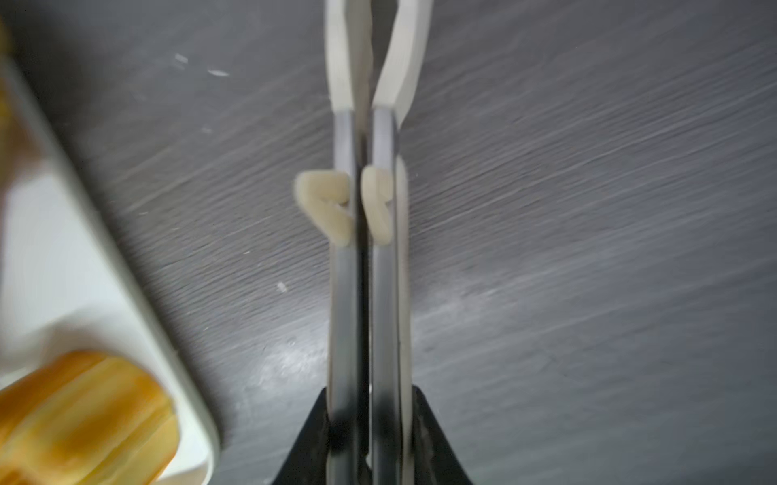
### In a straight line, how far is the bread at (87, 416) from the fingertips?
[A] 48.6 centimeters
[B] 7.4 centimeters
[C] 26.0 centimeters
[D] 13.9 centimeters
D

